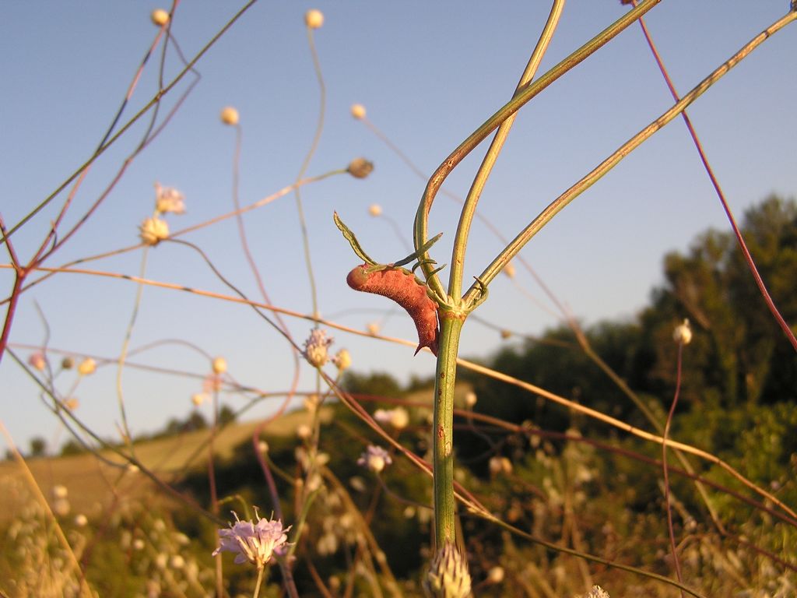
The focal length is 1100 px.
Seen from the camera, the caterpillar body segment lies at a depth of 13.6 inches.
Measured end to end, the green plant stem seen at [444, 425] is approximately 2.9 inches.
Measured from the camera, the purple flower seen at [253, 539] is 17.9 inches away.
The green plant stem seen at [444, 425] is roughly 0.2 inches across.
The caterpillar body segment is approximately 0.4 inches in width.
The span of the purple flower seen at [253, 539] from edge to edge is 1.1 inches.
